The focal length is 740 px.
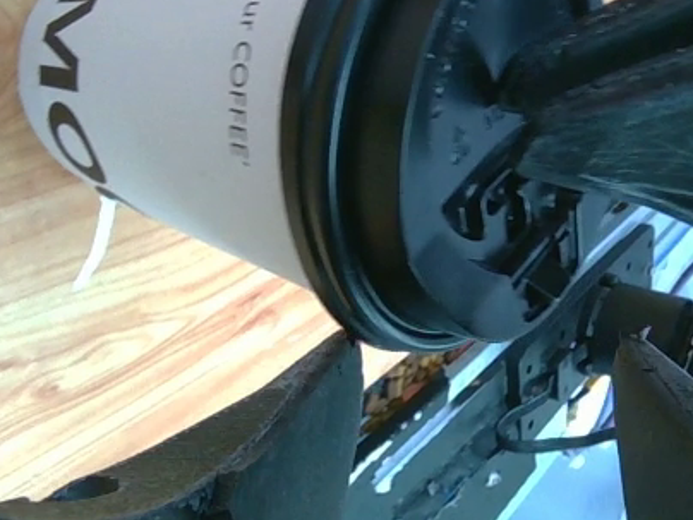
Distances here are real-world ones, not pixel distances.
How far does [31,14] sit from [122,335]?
88mm

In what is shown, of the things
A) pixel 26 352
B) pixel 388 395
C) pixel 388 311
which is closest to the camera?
pixel 388 311

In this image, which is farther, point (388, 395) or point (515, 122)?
point (388, 395)

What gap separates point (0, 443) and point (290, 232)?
12.7 centimetres

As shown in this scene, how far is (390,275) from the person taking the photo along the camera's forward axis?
0.117 meters

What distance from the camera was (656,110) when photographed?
0.347ft

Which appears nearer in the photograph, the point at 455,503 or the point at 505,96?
the point at 505,96

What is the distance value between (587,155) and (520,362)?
0.999ft

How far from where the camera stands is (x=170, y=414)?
24.4 cm

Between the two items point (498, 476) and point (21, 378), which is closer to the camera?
point (21, 378)

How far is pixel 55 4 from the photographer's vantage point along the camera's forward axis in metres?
0.179

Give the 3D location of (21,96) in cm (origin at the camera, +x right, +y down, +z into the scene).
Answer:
(-7.4, -3.8, 19.0)

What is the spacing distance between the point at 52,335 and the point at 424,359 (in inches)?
7.89

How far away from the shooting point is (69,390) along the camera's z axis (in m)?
0.218

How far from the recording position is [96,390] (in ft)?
0.734

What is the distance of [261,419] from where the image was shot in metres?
0.102

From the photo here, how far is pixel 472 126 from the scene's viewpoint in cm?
12.0

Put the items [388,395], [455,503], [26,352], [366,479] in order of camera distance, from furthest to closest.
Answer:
[455,503], [388,395], [366,479], [26,352]

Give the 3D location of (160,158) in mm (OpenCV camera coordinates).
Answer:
(-33, -19, 146)

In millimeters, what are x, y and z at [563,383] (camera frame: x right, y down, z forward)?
(135, 77, 447)

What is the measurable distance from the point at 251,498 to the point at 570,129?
0.229ft

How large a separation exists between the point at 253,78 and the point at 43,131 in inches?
3.29

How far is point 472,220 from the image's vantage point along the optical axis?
12.4 centimetres
